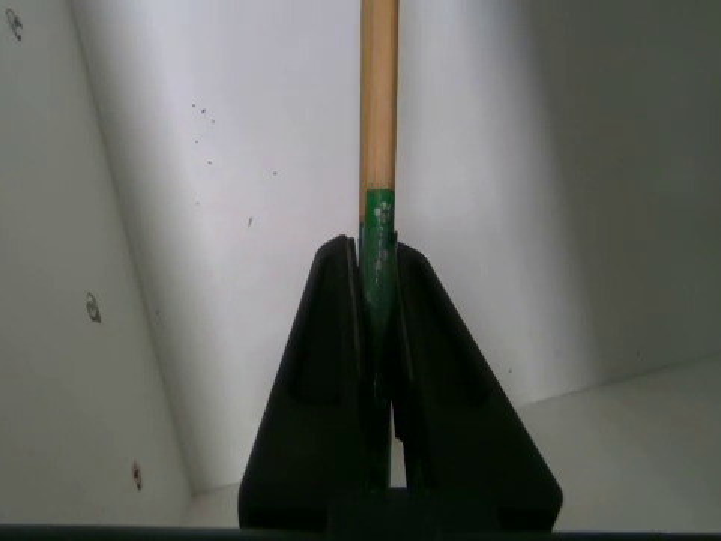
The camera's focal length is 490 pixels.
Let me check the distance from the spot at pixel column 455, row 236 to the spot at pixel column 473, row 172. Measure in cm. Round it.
3 cm
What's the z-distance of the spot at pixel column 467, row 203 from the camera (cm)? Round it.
24 cm
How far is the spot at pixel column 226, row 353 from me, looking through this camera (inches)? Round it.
9 in
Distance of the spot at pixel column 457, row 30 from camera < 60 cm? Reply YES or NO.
YES
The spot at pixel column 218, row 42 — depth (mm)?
225 mm
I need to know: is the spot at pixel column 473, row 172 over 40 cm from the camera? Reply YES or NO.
NO
